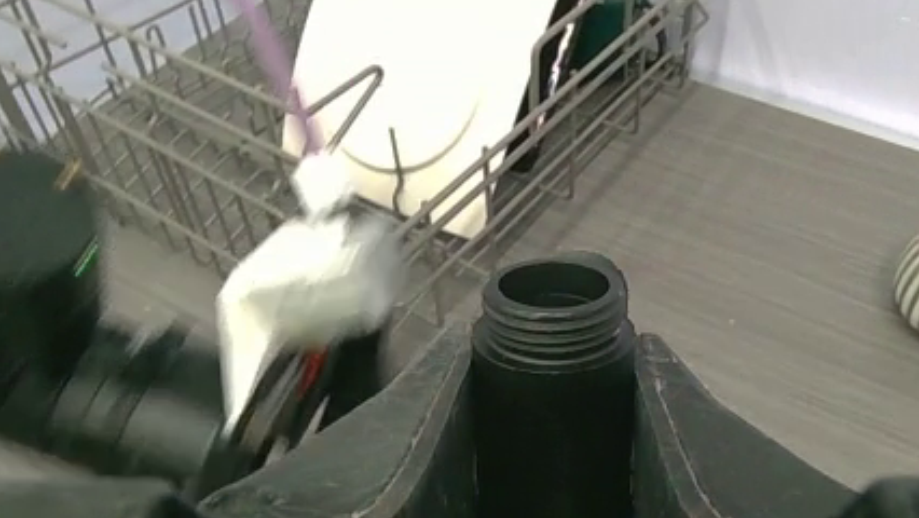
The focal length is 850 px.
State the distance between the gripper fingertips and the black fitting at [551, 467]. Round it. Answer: 3cm
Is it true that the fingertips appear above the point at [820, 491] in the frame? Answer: yes
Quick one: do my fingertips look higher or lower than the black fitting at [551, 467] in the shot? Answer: higher
